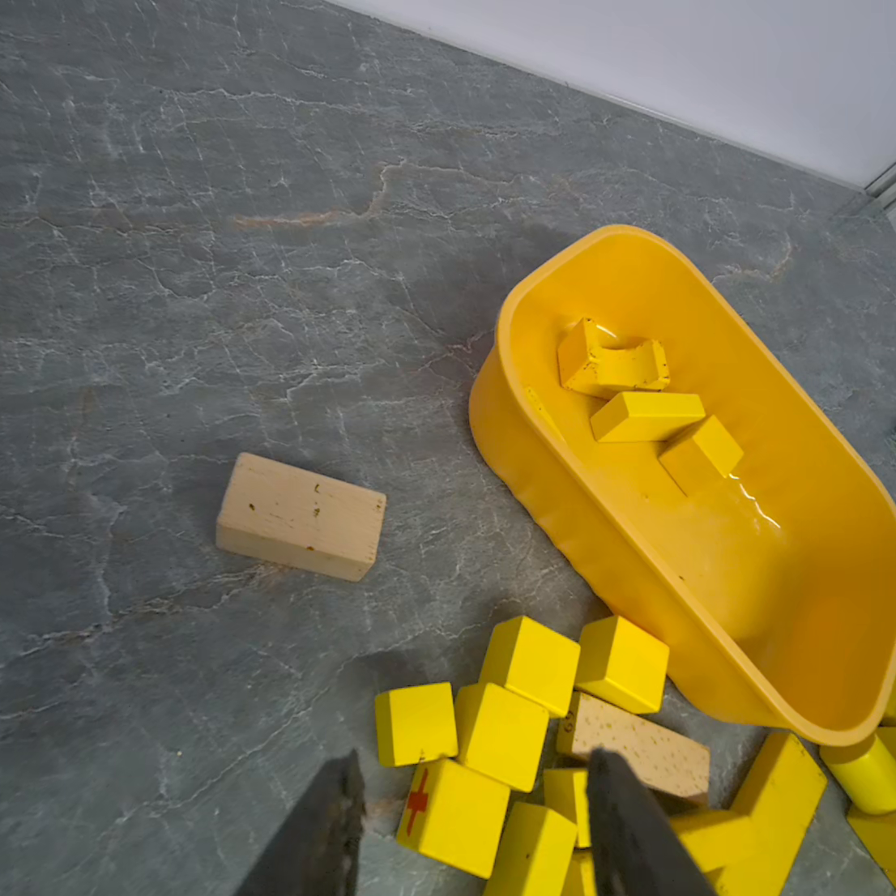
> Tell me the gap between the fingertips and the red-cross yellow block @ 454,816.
Straight-line range from the fingertips to the red-cross yellow block @ 454,816: 116mm.
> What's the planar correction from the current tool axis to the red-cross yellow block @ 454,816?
Aligning the claw with the red-cross yellow block @ 454,816 in gripper coordinates takes 3mm left and 99mm down.
